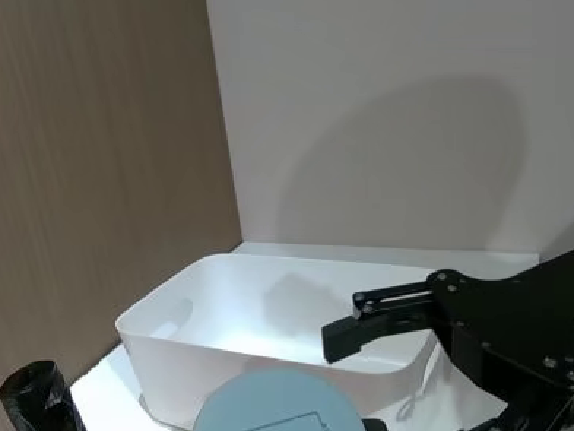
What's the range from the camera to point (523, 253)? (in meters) 0.889 meters
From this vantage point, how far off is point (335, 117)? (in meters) 0.923 meters
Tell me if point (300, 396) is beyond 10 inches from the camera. nope
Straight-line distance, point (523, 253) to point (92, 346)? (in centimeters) 63.9 centimeters
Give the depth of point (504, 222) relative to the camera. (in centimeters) 88.2 centimeters
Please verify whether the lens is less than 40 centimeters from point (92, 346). nope
